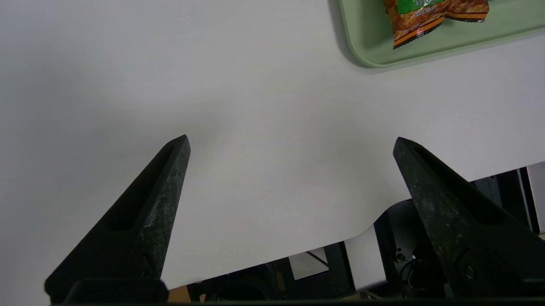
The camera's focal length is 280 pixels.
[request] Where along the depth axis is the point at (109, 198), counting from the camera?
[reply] 10.4 in.
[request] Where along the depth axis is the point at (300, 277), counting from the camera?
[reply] 15.6 in.
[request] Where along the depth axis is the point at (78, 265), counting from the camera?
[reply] 2.6 in.
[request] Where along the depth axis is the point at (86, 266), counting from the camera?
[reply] 2.6 in.
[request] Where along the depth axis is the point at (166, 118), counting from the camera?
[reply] 10.4 in.
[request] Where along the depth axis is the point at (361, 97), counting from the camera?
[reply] 11.1 in.
